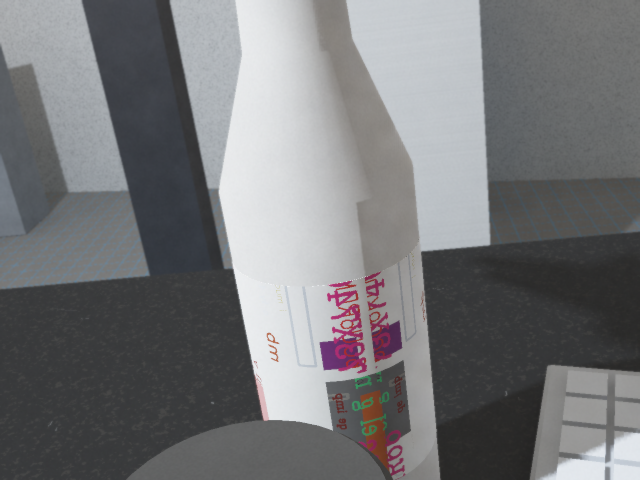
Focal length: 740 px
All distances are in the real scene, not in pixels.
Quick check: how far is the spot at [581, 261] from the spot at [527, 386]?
13.5 cm.
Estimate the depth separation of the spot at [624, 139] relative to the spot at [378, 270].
219.9 cm.
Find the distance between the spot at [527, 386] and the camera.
34.4 cm.
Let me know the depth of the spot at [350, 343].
21.9 cm.
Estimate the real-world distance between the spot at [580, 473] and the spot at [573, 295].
16.5 cm.
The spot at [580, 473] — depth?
26.5 cm.
